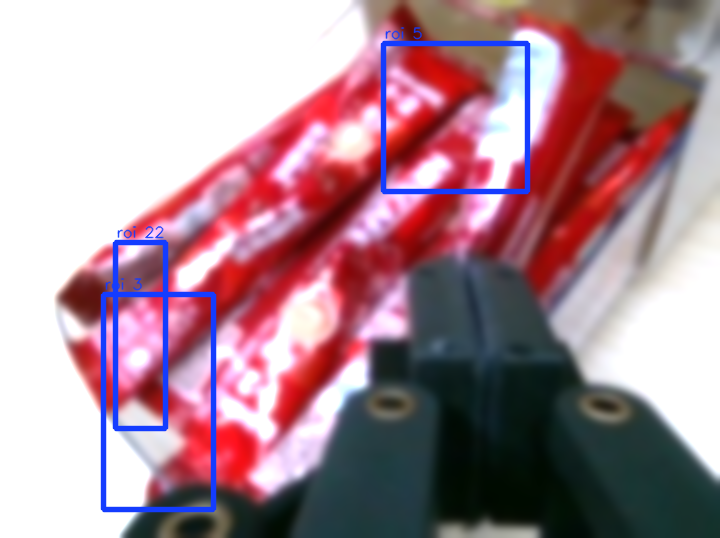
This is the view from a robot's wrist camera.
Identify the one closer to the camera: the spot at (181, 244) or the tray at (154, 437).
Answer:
the tray at (154, 437)
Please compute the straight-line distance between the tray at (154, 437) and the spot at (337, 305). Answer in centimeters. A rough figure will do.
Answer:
about 6 centimeters
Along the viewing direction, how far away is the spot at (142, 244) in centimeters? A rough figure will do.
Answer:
about 18 centimeters
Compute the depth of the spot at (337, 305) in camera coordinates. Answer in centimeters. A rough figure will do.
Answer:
about 17 centimeters
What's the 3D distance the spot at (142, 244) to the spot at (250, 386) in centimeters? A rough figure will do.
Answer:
about 5 centimeters
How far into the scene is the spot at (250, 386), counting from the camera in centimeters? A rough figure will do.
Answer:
about 17 centimeters
